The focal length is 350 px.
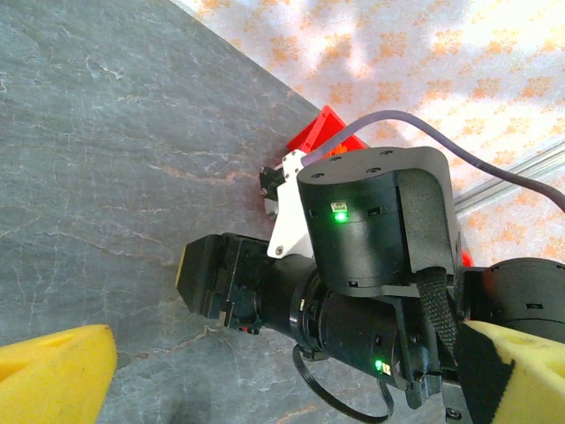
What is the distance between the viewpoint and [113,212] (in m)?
0.297

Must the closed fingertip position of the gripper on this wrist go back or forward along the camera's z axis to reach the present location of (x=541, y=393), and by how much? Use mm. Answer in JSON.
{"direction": "back", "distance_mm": 33}

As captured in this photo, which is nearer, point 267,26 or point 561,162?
point 267,26

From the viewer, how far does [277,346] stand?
1.120 ft

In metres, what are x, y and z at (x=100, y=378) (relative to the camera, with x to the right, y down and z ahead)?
(-0.047, 0.044, 0.090)

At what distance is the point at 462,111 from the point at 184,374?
28.25 inches

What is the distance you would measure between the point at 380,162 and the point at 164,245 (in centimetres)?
22.1

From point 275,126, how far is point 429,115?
1.236 feet

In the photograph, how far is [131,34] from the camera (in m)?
0.421

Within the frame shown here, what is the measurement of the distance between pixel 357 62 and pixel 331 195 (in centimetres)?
55.6

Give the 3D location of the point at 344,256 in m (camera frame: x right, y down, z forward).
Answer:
(0.031, 0.020, 0.160)

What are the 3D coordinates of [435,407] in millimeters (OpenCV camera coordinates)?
(209, 258, 456)

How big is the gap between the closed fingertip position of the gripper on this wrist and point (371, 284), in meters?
0.078

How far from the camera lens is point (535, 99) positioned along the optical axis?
0.690 meters

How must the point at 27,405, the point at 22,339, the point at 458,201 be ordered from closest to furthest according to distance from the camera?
the point at 27,405 → the point at 22,339 → the point at 458,201

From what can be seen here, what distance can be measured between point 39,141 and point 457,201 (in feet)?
3.066

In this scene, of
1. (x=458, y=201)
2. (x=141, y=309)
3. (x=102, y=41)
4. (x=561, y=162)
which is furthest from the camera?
(x=458, y=201)

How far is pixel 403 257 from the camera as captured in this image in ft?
0.513

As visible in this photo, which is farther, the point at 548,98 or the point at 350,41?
the point at 548,98

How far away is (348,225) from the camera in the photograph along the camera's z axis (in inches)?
6.03

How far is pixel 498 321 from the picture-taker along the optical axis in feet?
0.505

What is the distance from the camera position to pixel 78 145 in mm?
305

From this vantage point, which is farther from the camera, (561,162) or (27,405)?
(561,162)

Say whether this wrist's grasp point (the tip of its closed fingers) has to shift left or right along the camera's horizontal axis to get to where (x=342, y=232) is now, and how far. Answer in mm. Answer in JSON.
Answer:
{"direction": "right", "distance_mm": 27}

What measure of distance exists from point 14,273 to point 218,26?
48.3 centimetres

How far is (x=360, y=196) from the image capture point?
0.147 metres

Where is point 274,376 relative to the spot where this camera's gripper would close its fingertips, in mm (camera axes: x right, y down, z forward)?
(-4, 118, 229)
